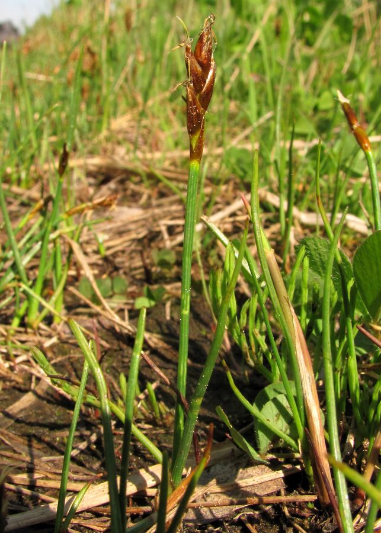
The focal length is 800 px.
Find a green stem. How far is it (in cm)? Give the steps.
Position in the image: (186, 299)
Edges: (174, 463), (193, 160)
Apparent size = sqrt((193 - 174)**2 + (463 - 160)**2) = 304 px
Actual size ~ 4.7 cm
Depth = focal length * actual size / apparent size = 800 * 4.7 / 304 = 12.4 cm
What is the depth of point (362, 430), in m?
0.142
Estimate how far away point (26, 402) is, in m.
0.181
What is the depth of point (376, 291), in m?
0.132
